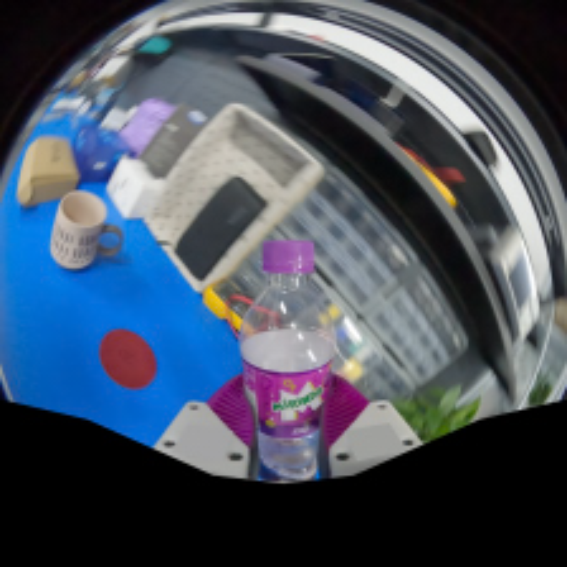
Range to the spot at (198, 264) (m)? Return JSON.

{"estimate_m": 0.431}

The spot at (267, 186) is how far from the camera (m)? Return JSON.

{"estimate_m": 0.434}

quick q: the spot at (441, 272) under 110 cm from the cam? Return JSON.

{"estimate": true}

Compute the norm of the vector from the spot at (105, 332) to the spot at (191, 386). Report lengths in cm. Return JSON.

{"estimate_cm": 14.7}

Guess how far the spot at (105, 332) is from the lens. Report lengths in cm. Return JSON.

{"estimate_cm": 21.6}

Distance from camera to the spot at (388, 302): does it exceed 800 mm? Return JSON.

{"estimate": false}

